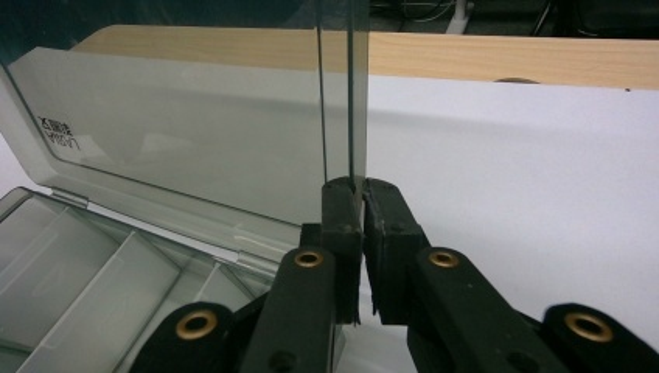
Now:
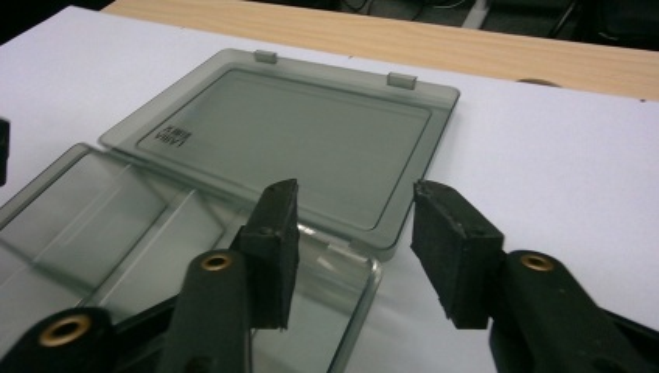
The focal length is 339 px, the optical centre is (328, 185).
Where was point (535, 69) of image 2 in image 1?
[512, 67]
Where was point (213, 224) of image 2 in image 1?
[165, 265]
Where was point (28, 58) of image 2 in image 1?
out of view
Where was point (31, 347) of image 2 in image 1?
on the gripper
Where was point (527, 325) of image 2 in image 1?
on the gripper
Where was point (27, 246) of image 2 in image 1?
out of view
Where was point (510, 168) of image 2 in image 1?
[492, 174]
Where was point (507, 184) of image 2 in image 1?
[490, 192]
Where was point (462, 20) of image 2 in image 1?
[444, 31]
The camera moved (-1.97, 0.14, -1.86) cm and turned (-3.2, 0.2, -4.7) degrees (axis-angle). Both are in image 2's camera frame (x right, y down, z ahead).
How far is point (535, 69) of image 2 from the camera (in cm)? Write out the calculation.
In image 1: (512, 67)
Lens distortion: small
Without the rotation = (512, 67) rotated by (3.2, -0.2, 4.7) degrees = (524, 61)
Disparity in x = 524 - 535 = -11 px
Pixels from centre = 524 - 328 = 196 px
Depth = (focal length * move right - pixels from centre * move ahead) / disparity = (339 * (-1.97) - 196 * (-1.86)) / (-11) = (-667.83 - (-364.56)) / (-11) = -303.27 / (-11) = 27.6 cm
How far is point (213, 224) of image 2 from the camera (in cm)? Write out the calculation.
In image 1: (165, 265)
Lens distortion: small
Without the rotation = (165, 265) rotated by (3.2, -0.2, 4.7) degrees = (160, 232)
Disparity in x = 160 - 213 = -53 px
Pixels from centre = 160 - 328 = -168 px
Depth = (focal length * move right - pixels from centre * move ahead) / disparity = (339 * (-1.97) - (-168) * (-1.86)) / (-53) = (-667.83 - 312.48) / (-53) = -980.31 / (-53) = 18.5 cm
